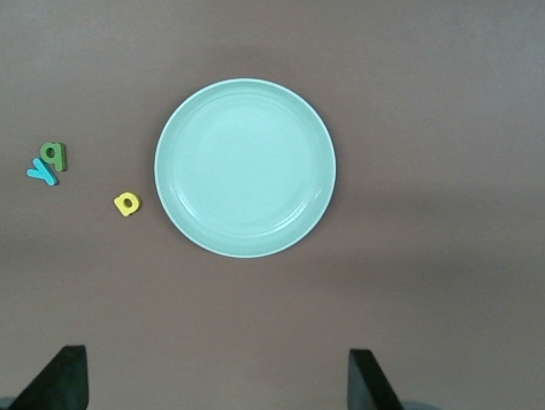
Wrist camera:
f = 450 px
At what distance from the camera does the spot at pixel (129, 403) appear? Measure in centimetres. Approximately 58.1 cm
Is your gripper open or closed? My gripper is open.
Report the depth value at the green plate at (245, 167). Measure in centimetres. Approximately 50.6 cm
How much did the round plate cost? I can't tell the plate's price from a photo.
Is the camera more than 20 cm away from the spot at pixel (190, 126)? Yes
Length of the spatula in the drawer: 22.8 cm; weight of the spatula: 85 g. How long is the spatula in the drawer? The spatula in the drawer is 22.8 cm long.
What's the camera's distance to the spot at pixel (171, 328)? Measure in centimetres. Approximately 55.7 cm
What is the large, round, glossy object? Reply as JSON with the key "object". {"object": "plate"}
